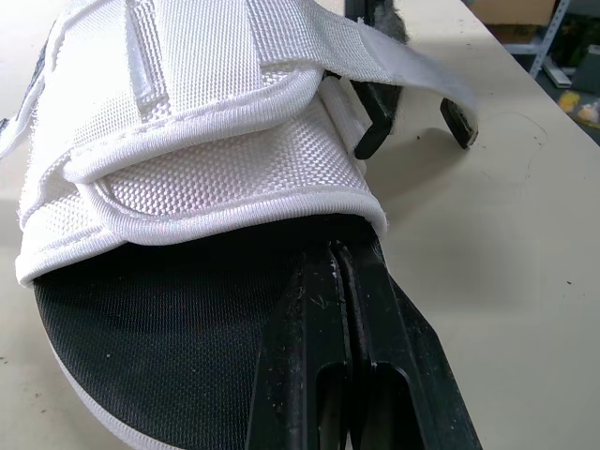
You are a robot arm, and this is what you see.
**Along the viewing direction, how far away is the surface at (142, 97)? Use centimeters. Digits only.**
8.1

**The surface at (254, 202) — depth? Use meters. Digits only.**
0.078

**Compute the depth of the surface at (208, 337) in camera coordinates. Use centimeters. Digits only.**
9.1

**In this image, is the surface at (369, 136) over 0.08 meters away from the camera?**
yes

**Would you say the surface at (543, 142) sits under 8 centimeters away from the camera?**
no

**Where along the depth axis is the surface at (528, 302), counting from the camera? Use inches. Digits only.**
5.0

